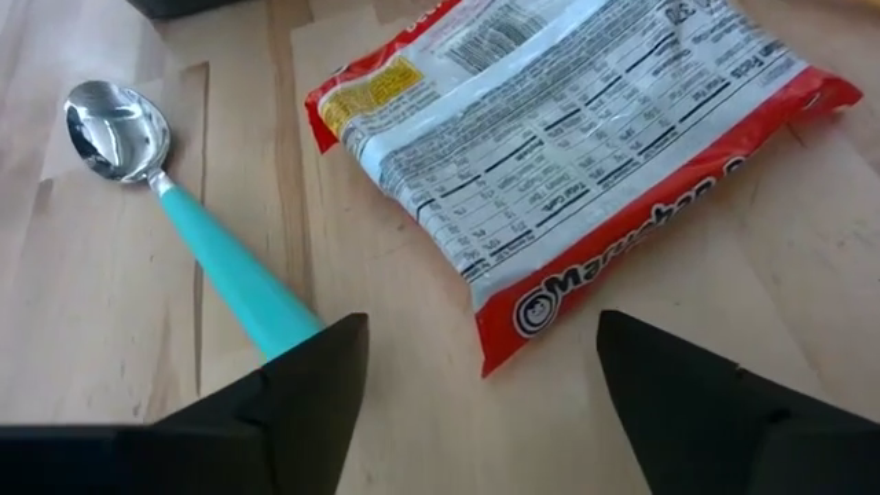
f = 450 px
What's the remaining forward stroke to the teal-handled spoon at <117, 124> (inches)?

The teal-handled spoon at <117, 124>: 3.9 in.

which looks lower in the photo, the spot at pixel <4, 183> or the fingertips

The fingertips are lower in the photo.

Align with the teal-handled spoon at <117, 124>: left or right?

Pretty sure it's left.

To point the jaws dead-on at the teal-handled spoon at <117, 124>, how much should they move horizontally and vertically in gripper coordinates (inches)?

It's 5.9 in left and 1.7 in up in the gripper's frame.

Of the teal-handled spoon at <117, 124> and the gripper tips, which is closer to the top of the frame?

The teal-handled spoon at <117, 124> is nearer the top of the frame than the gripper tips.

